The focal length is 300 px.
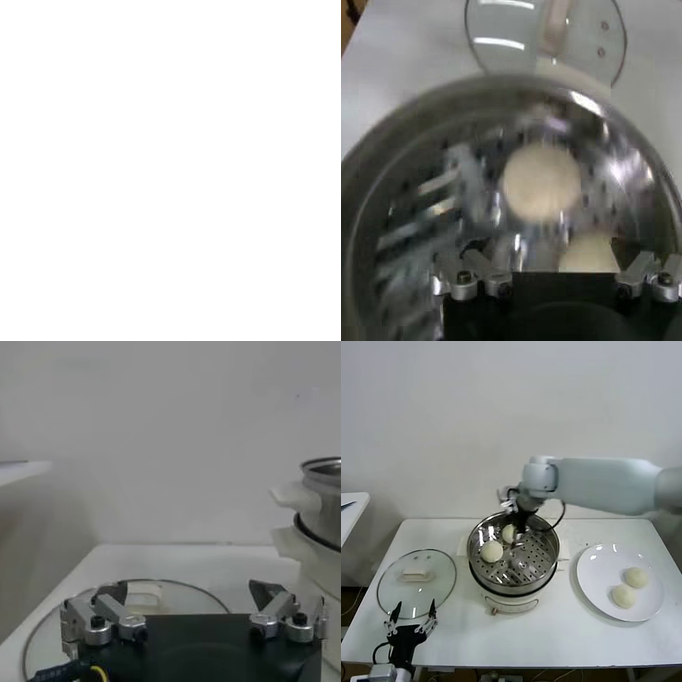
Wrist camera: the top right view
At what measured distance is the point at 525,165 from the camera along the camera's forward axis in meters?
0.275

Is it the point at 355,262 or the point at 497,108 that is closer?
the point at 355,262

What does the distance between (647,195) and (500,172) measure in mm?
138

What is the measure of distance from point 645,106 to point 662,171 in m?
0.301

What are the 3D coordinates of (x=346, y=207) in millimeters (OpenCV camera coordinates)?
(-122, 28, 238)

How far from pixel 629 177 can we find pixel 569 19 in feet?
1.133

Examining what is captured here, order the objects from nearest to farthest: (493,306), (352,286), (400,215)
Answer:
(493,306), (352,286), (400,215)

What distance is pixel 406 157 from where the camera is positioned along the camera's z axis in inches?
11.08

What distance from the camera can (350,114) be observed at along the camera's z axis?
0.441 m

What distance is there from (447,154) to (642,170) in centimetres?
18.2

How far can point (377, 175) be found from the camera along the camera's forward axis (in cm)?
26.5

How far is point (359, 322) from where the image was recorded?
9.78 inches

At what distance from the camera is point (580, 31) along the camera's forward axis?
0.509 meters

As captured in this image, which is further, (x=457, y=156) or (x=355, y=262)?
(x=457, y=156)

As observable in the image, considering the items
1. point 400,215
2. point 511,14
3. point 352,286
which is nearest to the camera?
point 352,286

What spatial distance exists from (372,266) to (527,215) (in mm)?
139

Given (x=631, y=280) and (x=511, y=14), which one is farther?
(x=511, y=14)

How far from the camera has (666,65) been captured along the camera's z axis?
531mm

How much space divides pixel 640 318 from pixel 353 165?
20.7 cm

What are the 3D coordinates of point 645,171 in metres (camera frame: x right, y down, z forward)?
(0.119, 0.001, 0.260)

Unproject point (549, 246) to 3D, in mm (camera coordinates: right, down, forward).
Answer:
(37, 72, 289)

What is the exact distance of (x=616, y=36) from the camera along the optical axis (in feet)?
1.712

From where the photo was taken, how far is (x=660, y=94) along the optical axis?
519mm
